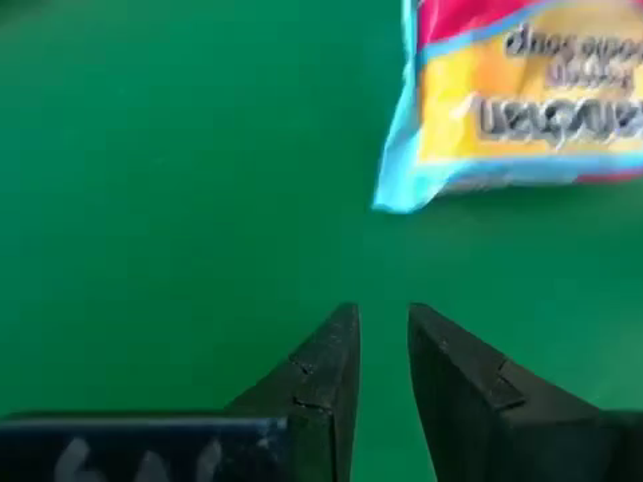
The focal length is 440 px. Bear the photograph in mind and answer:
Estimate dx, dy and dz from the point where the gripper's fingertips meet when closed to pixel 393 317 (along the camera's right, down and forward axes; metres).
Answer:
(0.007, 0.004, 0.028)

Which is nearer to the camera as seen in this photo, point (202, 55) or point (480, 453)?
point (480, 453)

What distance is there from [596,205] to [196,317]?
15.8 cm

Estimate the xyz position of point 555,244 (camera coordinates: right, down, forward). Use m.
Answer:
(0.089, 0.001, 0.160)

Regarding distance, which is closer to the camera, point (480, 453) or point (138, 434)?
point (138, 434)

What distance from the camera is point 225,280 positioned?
123mm

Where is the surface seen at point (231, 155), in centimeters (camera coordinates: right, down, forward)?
(-2.6, -2.5, 12.9)

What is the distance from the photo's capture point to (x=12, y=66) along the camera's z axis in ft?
0.382

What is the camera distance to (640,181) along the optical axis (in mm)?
179

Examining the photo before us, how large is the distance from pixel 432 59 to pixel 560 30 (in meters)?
0.044

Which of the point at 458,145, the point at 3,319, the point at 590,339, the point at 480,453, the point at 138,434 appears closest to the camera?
the point at 138,434

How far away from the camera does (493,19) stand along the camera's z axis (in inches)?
5.08

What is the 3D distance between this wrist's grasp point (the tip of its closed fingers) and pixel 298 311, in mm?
30

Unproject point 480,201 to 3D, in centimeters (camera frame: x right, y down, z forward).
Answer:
(5.7, -1.4, 15.3)

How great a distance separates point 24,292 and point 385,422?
0.103 metres

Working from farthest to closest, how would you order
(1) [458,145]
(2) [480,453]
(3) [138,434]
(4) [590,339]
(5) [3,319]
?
1. (4) [590,339]
2. (1) [458,145]
3. (5) [3,319]
4. (2) [480,453]
5. (3) [138,434]

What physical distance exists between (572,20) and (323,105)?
8.4 cm

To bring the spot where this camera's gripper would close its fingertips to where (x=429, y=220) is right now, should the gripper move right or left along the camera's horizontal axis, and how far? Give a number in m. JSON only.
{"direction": "right", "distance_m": 0.020}

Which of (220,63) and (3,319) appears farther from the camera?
(220,63)

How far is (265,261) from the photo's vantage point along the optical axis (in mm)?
128

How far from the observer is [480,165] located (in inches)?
5.02

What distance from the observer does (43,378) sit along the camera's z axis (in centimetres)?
10.8

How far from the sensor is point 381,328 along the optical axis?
0.441 feet

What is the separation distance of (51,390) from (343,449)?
0.079 metres

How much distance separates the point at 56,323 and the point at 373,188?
96 mm

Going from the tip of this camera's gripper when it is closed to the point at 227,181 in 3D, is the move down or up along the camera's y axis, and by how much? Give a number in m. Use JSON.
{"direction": "up", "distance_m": 0.037}

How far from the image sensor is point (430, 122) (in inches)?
5.13
